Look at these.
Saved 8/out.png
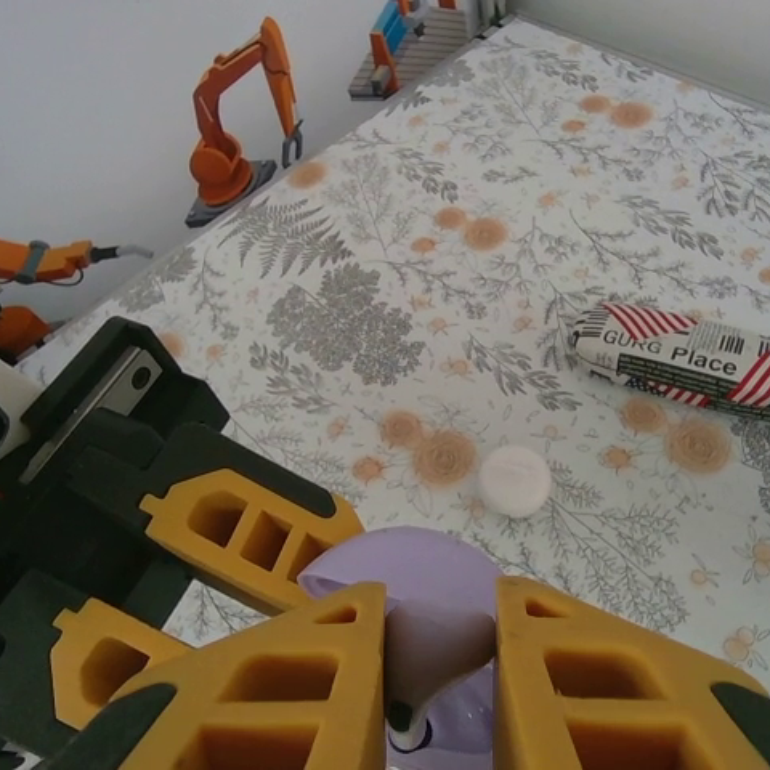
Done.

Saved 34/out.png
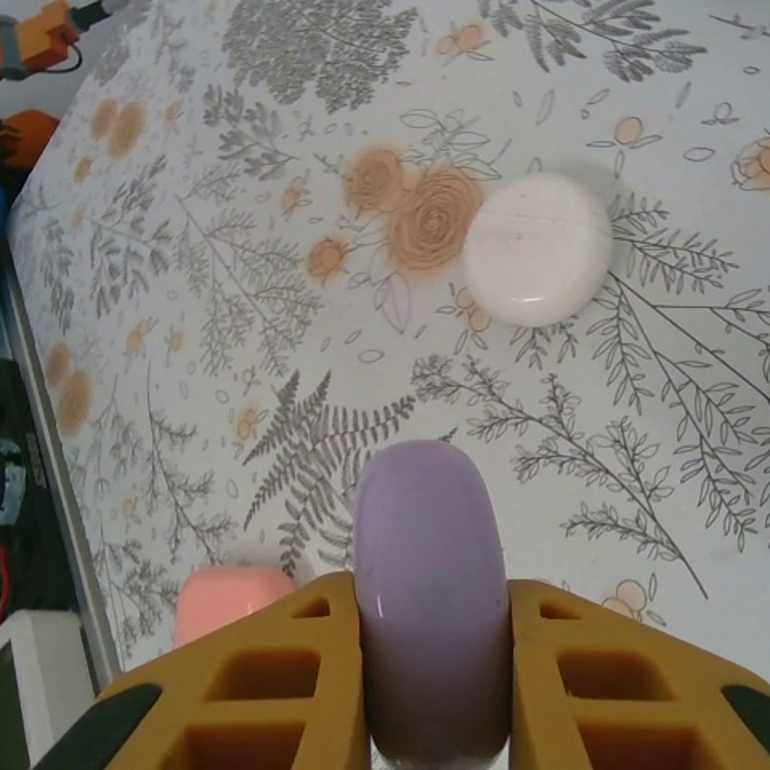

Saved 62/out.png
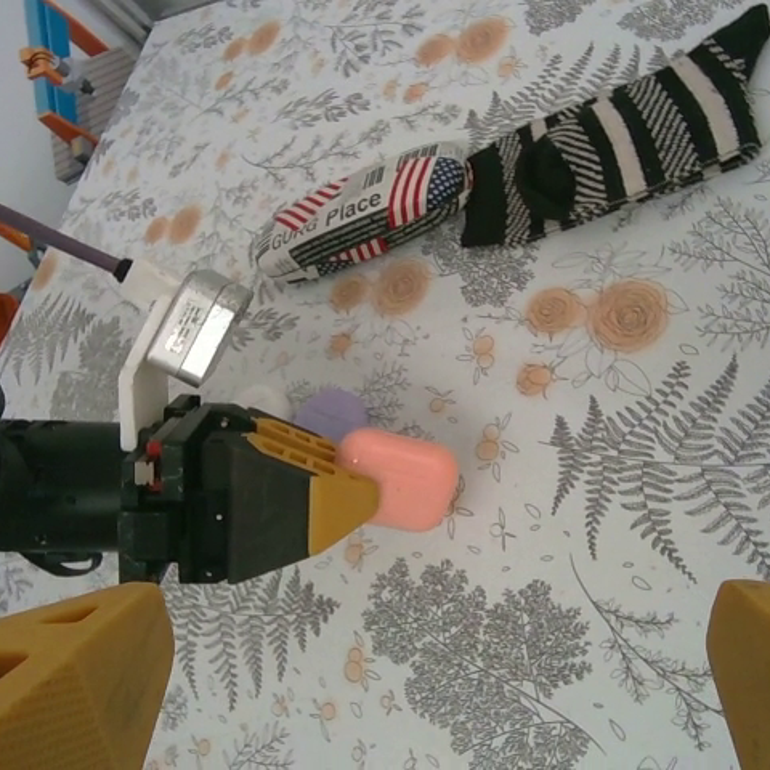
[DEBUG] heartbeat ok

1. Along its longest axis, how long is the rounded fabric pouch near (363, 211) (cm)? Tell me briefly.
Estimated 16.0 cm.
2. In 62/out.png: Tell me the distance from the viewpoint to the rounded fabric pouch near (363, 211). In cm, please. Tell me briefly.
About 39.2 cm.
